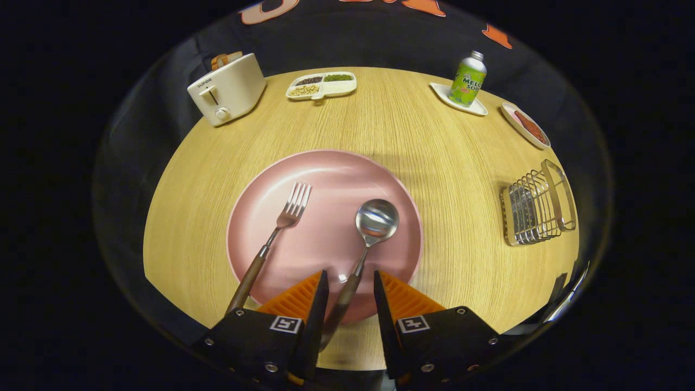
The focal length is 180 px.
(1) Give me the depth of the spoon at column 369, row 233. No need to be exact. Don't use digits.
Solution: Seven inches.
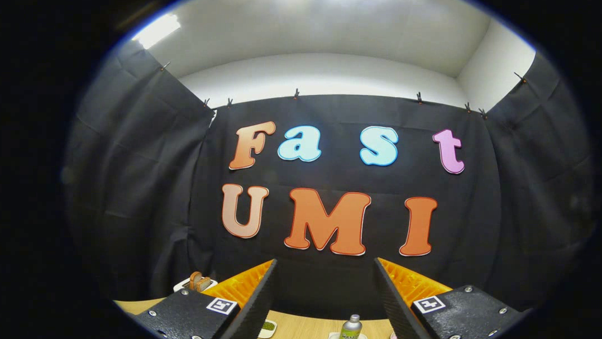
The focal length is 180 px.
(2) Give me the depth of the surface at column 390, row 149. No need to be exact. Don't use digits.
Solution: Thirty inches.
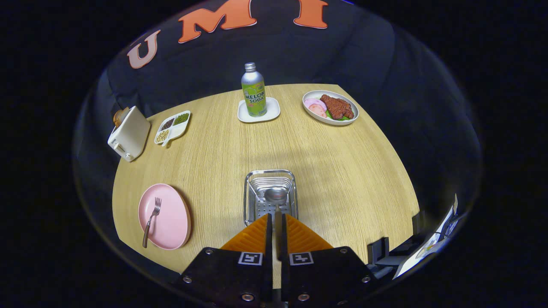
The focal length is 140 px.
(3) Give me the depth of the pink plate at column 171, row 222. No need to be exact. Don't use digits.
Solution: Nine inches.
